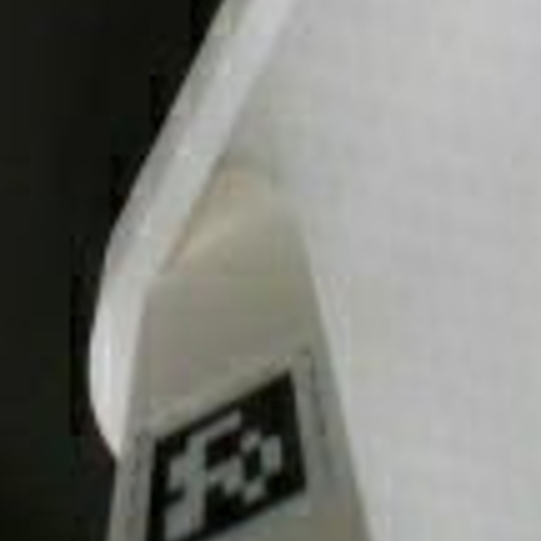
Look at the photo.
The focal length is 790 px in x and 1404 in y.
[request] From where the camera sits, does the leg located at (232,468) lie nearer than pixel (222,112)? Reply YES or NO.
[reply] YES.
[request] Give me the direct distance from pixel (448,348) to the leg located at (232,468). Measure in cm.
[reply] 9.7cm.
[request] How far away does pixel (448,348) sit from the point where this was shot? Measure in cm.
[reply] 19.2cm.
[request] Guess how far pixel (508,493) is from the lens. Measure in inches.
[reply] 7.9in.
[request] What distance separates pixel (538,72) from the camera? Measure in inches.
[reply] 7.2in.
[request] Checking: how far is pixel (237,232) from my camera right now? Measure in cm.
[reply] 16.4cm.
